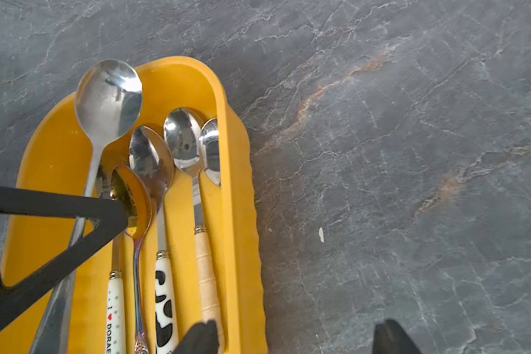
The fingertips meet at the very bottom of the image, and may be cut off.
### Please state the horizontal and vertical adjustment that aligns the gripper's axis with the spoon at (109, 90). In inches, please.
4.6 inches to the left and 0.6 inches up.

### How much further along its pointing direction must the tool tip go to reach the level of the spoon at (109, 90) in inches?
5.7 inches.

